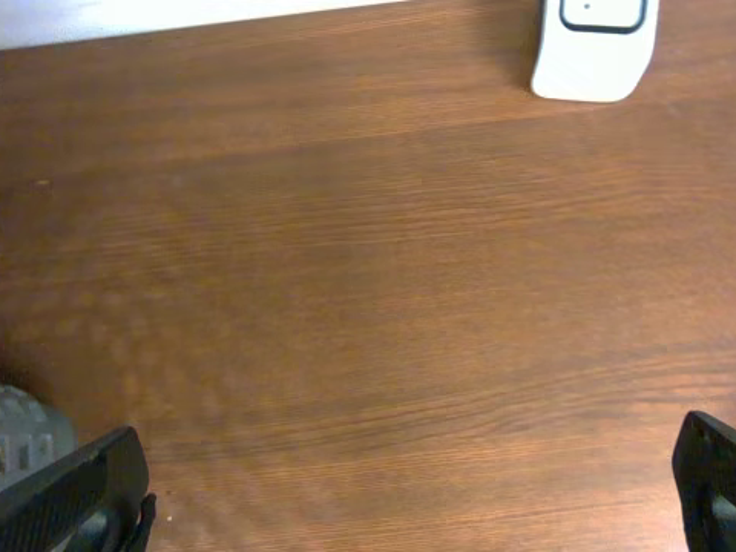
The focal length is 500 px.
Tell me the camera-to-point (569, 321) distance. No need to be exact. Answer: About 16 in.
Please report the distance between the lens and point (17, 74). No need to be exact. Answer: 20 in from the camera.
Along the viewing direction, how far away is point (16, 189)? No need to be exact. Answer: Its depth is about 19 in.
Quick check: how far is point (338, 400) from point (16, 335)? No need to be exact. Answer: 11 in or so.
